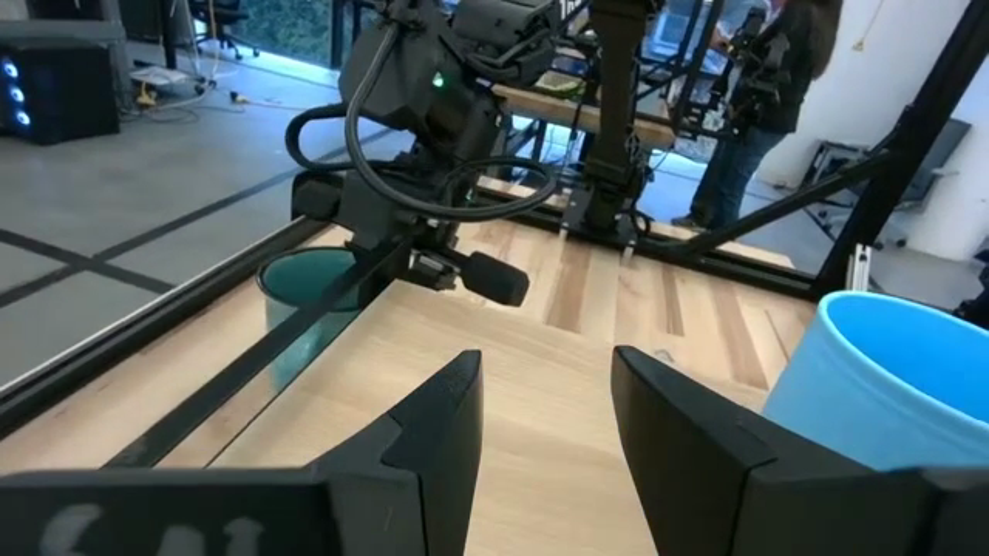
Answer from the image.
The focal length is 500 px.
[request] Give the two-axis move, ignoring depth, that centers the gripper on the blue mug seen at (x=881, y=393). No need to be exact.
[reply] Go 11 cm to the right and 3 cm down.
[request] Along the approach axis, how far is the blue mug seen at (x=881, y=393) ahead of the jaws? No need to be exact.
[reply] Something like 3 cm.
